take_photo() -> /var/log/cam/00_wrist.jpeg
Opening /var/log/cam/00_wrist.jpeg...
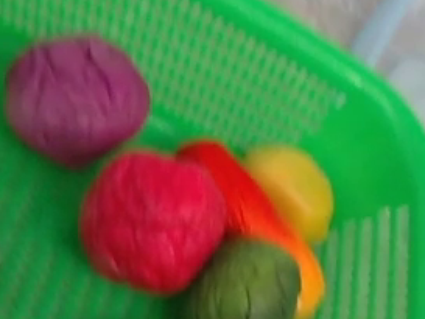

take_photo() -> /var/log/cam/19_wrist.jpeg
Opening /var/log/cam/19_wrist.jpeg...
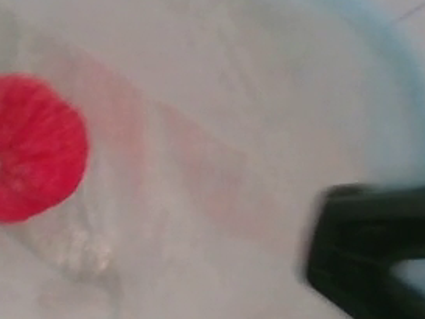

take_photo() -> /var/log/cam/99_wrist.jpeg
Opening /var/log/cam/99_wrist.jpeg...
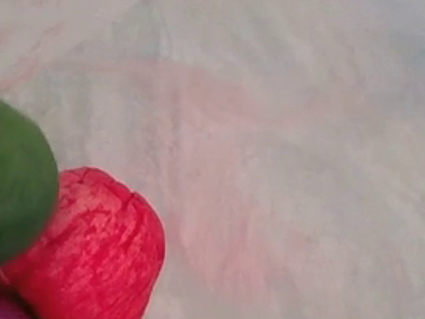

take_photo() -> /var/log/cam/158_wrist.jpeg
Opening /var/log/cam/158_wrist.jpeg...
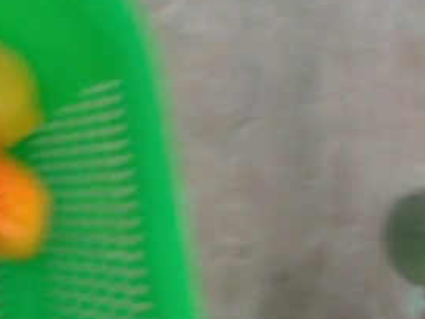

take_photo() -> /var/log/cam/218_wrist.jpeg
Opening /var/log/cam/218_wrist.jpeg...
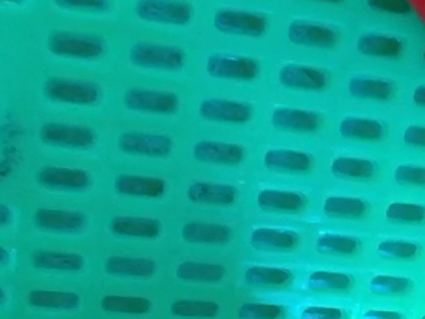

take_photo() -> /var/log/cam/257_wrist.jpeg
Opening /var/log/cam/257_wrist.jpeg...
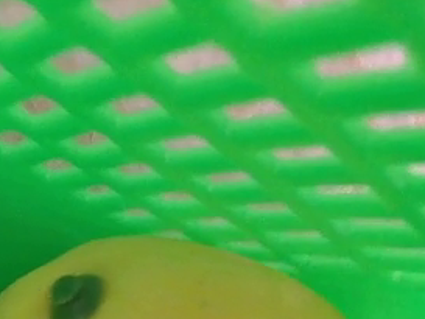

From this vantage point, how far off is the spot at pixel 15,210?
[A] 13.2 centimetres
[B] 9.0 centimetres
B
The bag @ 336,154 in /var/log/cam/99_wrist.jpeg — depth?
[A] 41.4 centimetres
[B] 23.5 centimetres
A
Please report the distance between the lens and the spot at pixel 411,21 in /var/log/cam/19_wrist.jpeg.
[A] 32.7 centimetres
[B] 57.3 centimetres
B
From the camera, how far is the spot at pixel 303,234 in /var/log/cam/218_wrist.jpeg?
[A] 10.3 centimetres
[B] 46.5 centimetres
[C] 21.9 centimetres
A
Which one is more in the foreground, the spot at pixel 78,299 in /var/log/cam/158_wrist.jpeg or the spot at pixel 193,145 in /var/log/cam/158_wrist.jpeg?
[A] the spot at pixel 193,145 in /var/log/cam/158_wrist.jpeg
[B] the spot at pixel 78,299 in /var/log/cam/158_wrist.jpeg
B
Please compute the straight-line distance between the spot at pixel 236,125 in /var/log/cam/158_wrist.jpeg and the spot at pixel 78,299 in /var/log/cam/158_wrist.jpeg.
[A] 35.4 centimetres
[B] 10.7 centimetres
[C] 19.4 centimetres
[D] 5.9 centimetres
C
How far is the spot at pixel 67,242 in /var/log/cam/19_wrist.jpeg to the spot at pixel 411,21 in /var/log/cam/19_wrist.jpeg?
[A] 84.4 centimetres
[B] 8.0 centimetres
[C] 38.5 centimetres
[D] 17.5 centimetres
C
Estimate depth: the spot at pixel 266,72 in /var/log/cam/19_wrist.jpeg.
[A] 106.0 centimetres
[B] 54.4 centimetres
B
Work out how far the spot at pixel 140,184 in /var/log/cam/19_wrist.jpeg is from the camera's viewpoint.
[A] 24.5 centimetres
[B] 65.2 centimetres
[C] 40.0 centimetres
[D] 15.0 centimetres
C
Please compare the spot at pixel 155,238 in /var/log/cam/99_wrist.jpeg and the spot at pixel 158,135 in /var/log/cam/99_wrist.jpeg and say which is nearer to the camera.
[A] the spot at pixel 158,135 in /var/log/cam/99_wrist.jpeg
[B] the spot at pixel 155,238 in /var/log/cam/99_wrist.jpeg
B
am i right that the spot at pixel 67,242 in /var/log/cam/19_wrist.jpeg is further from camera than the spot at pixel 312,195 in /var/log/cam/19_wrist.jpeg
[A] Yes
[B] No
B
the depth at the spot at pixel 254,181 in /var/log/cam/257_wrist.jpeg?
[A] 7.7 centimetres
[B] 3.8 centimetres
A
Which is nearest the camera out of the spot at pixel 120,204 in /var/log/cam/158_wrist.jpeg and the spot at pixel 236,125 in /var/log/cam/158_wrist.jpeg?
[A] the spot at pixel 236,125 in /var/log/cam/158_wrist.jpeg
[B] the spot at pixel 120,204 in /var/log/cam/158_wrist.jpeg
B
